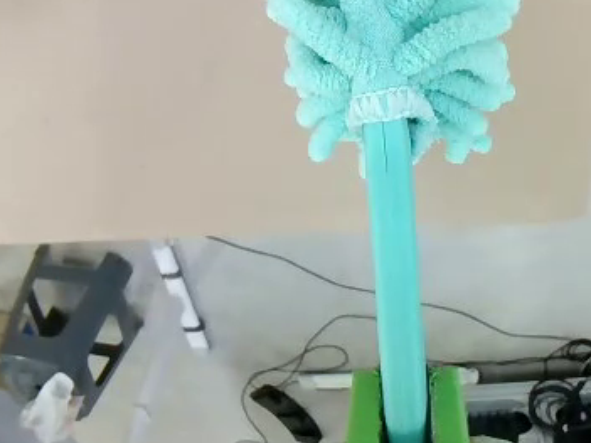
How do the surface at 280,295 and the floor seen at 330,405 compare, which is closer to the camera?
surface at 280,295
I'd like to know the distance between the surface at 233,278 and the floor seen at 330,405. In metres, please.
0.65
Can you measure the surface at 159,219 to the surface at 527,34 in metres?
0.35
I need to know which is nearer the camera, the surface at 159,219 or the surface at 197,426.
surface at 159,219
